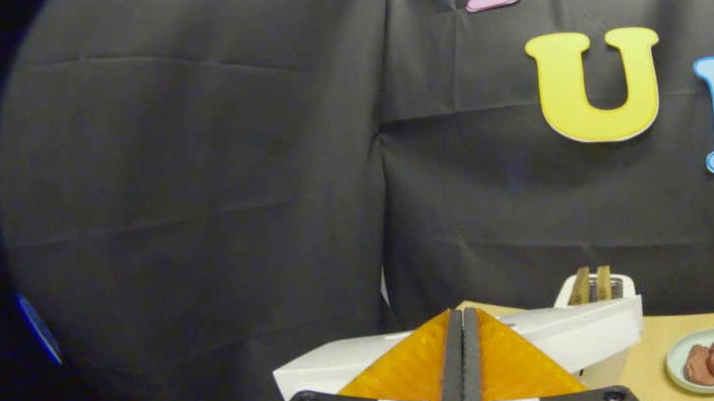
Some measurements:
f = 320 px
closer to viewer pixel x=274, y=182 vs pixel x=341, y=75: pixel x=274, y=182
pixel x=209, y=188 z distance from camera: 72.6 cm
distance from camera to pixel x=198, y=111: 68.7 cm
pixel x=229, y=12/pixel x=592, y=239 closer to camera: pixel x=592, y=239
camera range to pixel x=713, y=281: 34.2 cm
